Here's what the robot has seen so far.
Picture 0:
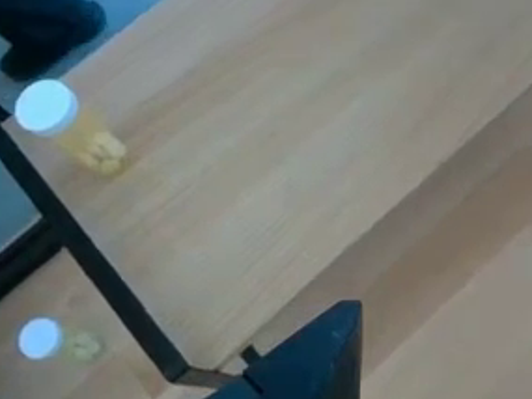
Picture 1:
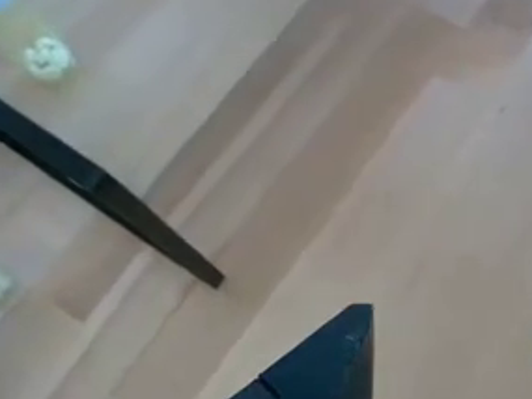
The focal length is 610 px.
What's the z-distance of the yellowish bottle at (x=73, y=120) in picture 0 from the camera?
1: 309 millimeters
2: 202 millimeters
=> 1: 309 millimeters
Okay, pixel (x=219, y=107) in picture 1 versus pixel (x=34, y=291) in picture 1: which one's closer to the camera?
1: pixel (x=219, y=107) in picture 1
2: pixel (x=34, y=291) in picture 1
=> 1: pixel (x=219, y=107) in picture 1
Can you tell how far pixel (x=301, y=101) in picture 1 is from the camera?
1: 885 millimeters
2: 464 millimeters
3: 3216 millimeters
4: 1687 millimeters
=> 2: 464 millimeters
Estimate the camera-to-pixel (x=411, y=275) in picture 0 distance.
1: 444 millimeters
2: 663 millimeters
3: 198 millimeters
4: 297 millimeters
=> 1: 444 millimeters
